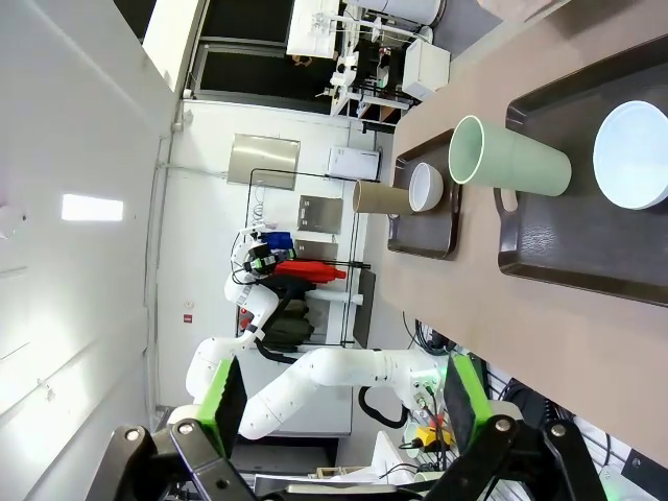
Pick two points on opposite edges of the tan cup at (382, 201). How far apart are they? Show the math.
True size: about 7.4 cm
Endpoints: (382, 213), (384, 185)
Size in pixels = sqrt((384 - 382)^2 + (213 - 185)^2) = 28 px
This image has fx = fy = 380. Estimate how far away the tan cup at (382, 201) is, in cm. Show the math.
Distance = focal length * true size / size in pixels = 380 * 7.4 / 28 = 100.4 cm
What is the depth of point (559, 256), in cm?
46.2
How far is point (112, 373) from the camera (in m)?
3.001
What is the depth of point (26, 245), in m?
1.669
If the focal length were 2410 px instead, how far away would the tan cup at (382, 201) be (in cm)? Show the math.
Distance = focal length * true size / size in pixels = 2410 * 7.4 / 28 = 636.9 cm
